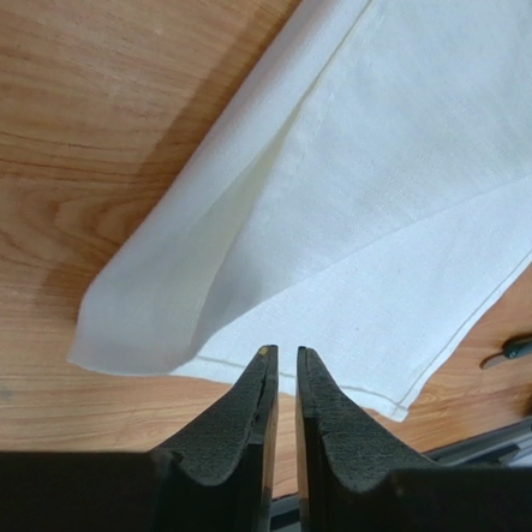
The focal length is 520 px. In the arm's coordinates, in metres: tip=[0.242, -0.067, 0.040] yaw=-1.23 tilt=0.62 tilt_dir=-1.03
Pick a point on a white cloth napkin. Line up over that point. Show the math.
White cloth napkin: at (432, 125)
Spot straight below the gripper: (221, 281)
Error right in the image ≈ 0.089 m
Error up in the image ≈ 0.032 m
Image right, in the arm's axes = (cos(yaw), sin(yaw)) = (cos(-1.23), sin(-1.23)) = (0.334, -0.942)
Image up, in the arm's axes = (-sin(yaw), cos(yaw)) = (0.942, 0.334)
Move = error right × image right + error up × image up = 0.089 × (0.334, -0.942) + 0.032 × (0.942, 0.334) = (0.060, -0.073) m
New position = tip + move = (0.242, -0.067) + (0.060, -0.073) = (0.302, -0.140) m
Length of the move = √(0.060² + (-0.073)²) = 0.094 m
Lined up to begin with (within 0.02 m)? 0.094 ≥ 0.02, so no
